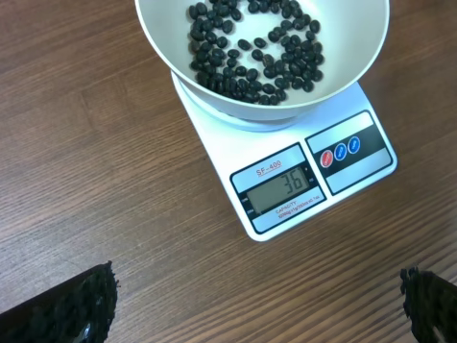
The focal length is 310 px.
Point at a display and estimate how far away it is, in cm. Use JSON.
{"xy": [287, 185], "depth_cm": 26.4}
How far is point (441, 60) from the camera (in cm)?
33.0
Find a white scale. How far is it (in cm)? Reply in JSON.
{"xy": [296, 163], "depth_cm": 26.6}
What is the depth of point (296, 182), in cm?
26.5
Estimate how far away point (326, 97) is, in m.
0.191
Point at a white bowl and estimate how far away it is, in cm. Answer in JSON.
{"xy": [353, 19], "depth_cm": 24.2}
